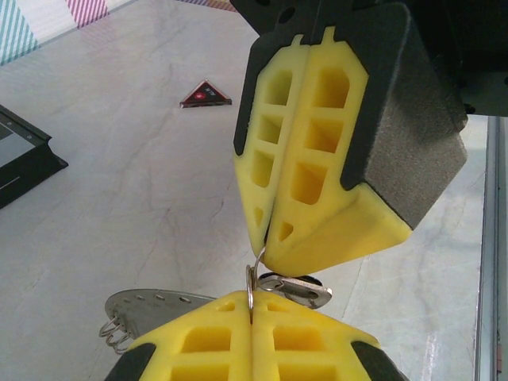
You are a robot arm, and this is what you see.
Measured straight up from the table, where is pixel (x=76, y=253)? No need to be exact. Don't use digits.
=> Zero centimetres
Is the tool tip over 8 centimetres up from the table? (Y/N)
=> Y
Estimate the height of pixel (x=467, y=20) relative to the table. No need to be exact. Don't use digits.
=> Twenty-two centimetres
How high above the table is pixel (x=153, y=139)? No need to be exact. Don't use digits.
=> Zero centimetres
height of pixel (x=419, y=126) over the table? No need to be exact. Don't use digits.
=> Twenty centimetres
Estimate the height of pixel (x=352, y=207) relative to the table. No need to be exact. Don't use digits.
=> Nineteen centimetres
